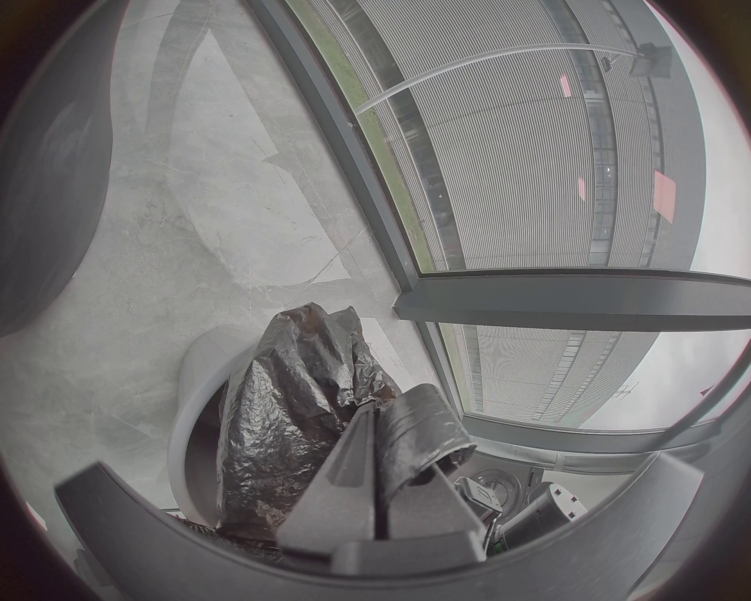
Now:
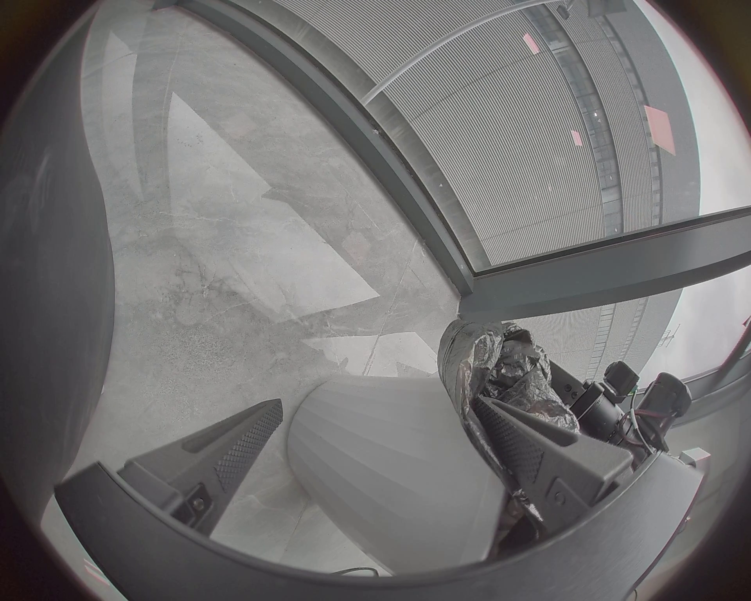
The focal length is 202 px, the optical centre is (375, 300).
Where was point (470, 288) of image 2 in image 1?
[410, 285]
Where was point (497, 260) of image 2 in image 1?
[441, 265]
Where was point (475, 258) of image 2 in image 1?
[420, 259]
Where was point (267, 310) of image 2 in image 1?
[203, 248]
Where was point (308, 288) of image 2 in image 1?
[241, 240]
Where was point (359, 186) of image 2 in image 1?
[318, 169]
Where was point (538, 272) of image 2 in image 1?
[476, 285]
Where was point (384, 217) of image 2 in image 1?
[335, 200]
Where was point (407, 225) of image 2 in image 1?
[358, 213]
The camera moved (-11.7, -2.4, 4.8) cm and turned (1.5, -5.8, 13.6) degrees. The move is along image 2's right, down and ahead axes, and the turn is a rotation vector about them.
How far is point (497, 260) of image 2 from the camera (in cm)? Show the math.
Same point in image 1: (441, 265)
Lens distortion: too large to triangulate
Estimated depth ≈ 50.7 cm
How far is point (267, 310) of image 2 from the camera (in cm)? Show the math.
Same point in image 1: (203, 248)
Lens distortion: too large to triangulate
Estimated depth ≈ 22.6 cm
